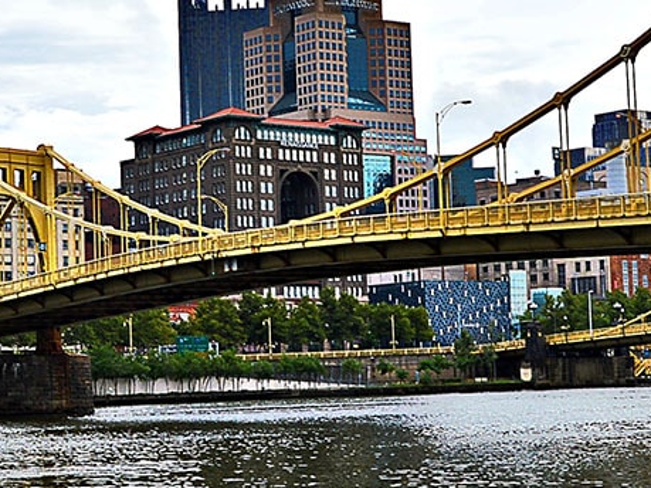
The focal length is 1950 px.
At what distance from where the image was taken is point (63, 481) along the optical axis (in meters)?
58.4

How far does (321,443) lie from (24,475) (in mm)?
18189

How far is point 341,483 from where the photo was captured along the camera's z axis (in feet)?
179

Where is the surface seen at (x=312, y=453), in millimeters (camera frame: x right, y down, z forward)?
(-452, 7488, 69997)

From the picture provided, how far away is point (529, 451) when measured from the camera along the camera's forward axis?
67551 millimetres

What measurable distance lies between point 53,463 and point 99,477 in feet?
26.5

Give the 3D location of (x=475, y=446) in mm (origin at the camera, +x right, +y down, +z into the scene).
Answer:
(5611, 7541, 72737)

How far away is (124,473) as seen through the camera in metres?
61.9

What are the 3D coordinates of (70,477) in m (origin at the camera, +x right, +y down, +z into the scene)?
(-7.82, 7.15, 60.19)

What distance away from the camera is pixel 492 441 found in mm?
75776

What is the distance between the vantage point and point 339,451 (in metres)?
70.5

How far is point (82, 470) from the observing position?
6358 centimetres

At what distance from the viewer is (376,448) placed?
71734 mm

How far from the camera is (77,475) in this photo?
6082 cm

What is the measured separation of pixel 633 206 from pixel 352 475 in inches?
1008
